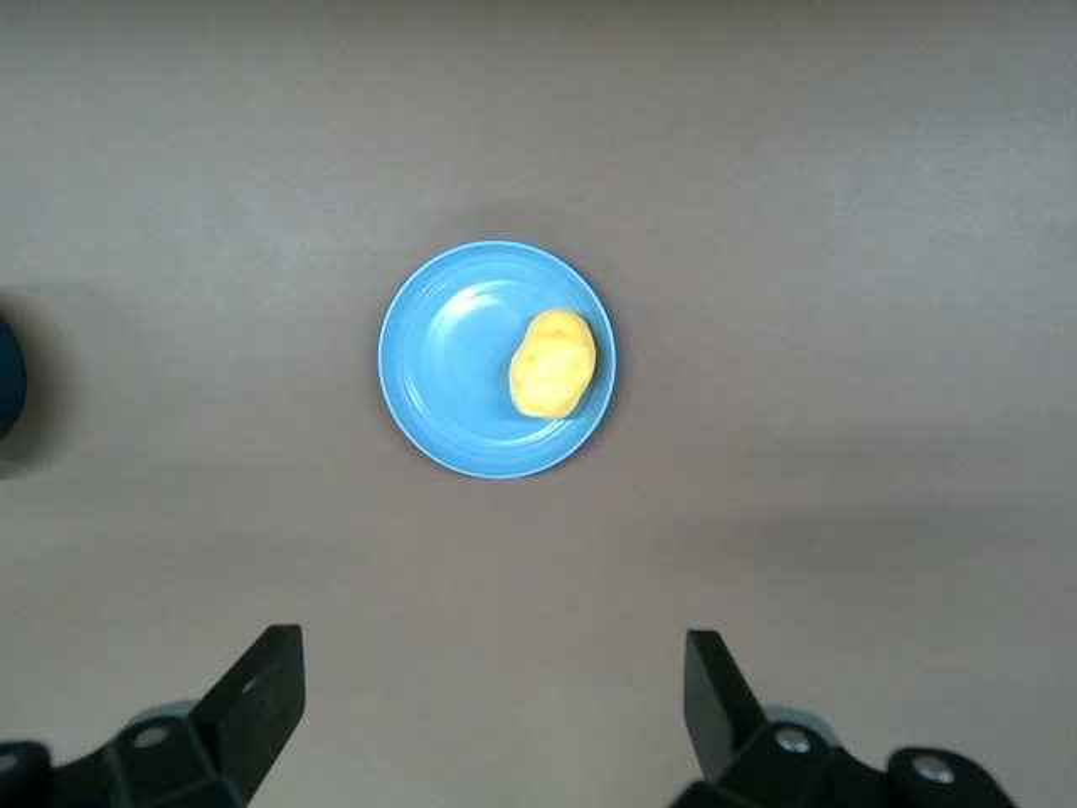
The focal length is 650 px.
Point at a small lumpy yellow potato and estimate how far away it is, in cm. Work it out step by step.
Position in the image: (551, 369)
Opposite edges: (529, 414), (578, 316)
Apparent size = √((578 - 529)² + (414 - 316)²) = 110 px
Real size ≈ 8.8 cm
Depth = focal length · real size / apparent size = 650 · 8.8 / 110 = 52.0 cm
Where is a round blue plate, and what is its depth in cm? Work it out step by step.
Position in the image: (455, 327)
Opposite edges: (379, 359), (615, 359)
Apparent size = 615 - 379 = 236 px
Real size ≈ 19.9 cm
Depth = focal length · real size / apparent size = 650 · 19.9 / 236 = 54.8 cm
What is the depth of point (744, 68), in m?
0.525
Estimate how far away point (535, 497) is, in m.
0.582
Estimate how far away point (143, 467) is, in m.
0.594
